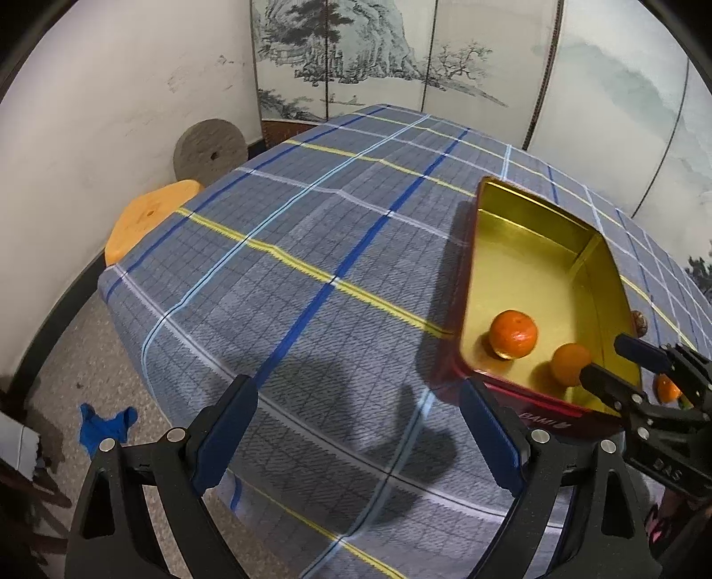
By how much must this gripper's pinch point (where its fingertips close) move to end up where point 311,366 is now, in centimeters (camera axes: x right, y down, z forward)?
(-3.0, 1.0, 4.9)

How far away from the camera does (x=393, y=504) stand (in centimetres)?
12.8

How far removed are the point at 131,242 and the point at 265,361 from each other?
596mm

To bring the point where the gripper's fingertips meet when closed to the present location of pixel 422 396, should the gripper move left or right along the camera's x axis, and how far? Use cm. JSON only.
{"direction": "right", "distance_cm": 4.4}

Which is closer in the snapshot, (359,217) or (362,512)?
(362,512)

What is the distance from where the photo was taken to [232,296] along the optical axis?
0.210 metres

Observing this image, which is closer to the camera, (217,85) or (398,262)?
(398,262)

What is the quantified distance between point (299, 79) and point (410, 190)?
132.3cm

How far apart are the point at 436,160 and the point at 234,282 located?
347mm

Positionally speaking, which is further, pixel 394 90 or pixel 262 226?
pixel 394 90

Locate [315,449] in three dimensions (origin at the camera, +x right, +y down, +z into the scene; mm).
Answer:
(-25, 90, 147)

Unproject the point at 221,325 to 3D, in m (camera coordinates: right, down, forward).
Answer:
(-0.105, 0.019, 0.193)

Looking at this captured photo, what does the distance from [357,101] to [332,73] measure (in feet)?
0.661

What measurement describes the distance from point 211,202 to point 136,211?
0.532 meters

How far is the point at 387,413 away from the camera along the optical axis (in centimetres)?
16.3

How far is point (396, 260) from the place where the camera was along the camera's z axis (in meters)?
0.240

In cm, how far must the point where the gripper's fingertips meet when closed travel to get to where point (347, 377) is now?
4.9

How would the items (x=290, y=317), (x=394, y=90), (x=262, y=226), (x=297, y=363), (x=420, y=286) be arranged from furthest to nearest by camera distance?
1. (x=394, y=90)
2. (x=262, y=226)
3. (x=420, y=286)
4. (x=290, y=317)
5. (x=297, y=363)

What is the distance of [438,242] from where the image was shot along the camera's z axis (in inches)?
10.18

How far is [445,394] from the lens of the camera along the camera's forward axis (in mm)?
164

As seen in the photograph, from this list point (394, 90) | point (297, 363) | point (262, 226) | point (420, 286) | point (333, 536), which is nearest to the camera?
point (333, 536)

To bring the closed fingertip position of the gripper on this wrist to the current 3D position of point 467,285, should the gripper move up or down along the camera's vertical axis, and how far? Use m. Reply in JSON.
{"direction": "up", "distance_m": 0.045}

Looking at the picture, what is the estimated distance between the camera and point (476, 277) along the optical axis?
23.2 centimetres

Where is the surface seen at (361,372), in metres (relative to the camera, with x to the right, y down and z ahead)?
(0.003, 0.047, 0.179)

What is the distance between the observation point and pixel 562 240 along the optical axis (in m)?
0.265

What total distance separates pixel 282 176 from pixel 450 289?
10.09 inches

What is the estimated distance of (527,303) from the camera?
21.9 centimetres
